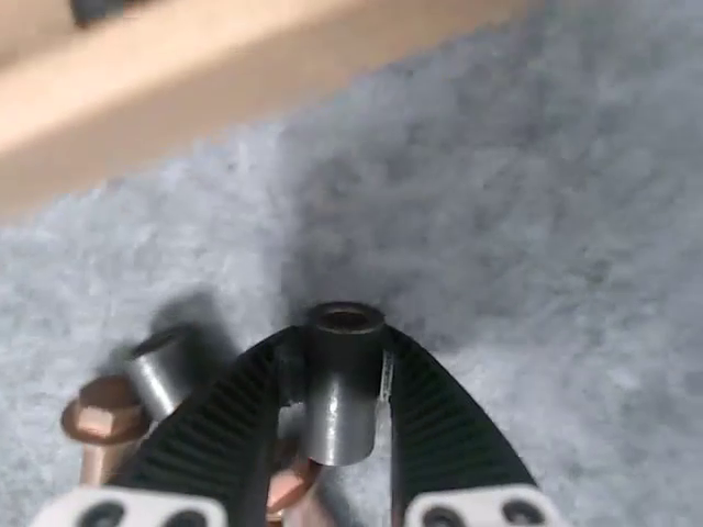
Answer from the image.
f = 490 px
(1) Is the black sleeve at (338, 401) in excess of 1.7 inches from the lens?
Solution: yes
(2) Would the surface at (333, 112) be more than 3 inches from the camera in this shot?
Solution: yes
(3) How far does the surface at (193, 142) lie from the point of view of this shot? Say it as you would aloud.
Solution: four inches
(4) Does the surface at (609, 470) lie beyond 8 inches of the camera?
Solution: no
